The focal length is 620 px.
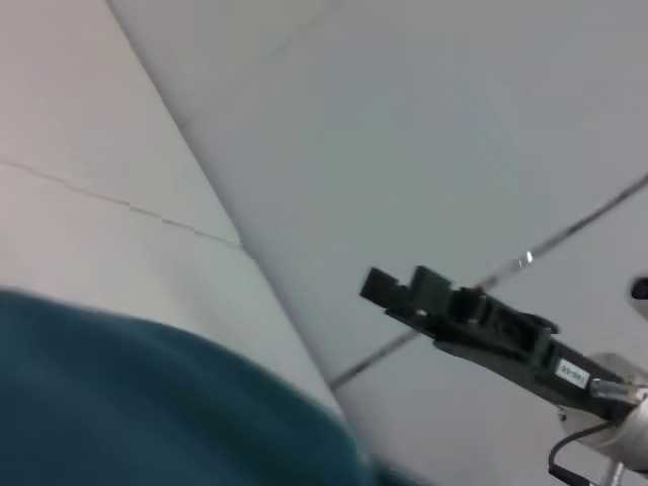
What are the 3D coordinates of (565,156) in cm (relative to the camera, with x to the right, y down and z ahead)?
(26.7, -9.8, 66.8)

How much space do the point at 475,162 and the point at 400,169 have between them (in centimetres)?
8.5

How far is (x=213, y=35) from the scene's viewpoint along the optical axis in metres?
0.82

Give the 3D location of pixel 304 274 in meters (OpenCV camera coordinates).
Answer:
(-0.016, 0.033, 0.742)

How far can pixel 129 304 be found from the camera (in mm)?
428

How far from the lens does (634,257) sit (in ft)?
2.10

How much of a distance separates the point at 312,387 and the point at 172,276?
0.714ft

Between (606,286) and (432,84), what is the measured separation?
29.4 cm

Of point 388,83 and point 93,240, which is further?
point 388,83

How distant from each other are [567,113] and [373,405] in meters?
0.38

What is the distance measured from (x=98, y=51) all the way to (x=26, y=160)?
1.109 feet

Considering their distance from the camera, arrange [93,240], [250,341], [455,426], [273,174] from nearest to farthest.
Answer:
1. [93,240]
2. [250,341]
3. [455,426]
4. [273,174]

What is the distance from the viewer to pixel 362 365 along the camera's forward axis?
70.5 centimetres

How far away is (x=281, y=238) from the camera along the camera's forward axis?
2.484ft

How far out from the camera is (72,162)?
0.49 m

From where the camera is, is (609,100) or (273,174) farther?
(273,174)

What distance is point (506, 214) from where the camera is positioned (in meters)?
0.68

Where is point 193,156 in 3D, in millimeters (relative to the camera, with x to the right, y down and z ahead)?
(-159, -118, 799)

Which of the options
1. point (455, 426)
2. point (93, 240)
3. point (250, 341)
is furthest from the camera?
point (455, 426)

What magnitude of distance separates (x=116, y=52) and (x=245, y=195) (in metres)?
0.24

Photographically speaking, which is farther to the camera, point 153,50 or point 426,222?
point 153,50

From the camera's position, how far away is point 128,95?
0.72m

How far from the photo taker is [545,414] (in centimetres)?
64.8
